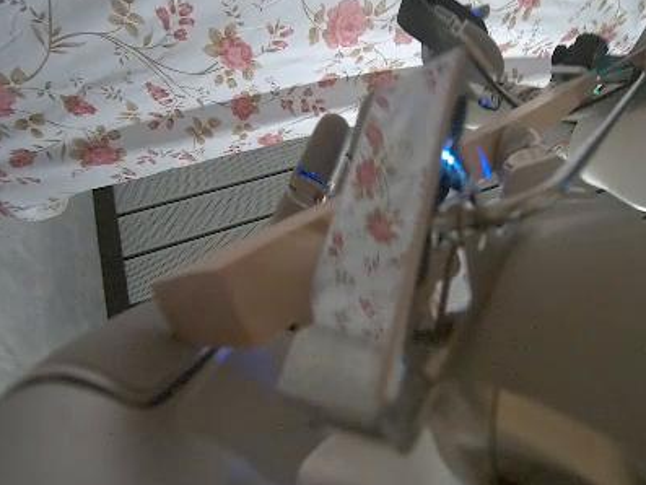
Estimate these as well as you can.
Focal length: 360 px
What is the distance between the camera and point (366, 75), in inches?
31.8 in
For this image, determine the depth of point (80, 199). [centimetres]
156.8 cm
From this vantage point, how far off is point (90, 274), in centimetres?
142.9 cm
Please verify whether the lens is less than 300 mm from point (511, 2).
nope
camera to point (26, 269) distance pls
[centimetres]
109.0 cm
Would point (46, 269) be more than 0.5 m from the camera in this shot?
yep
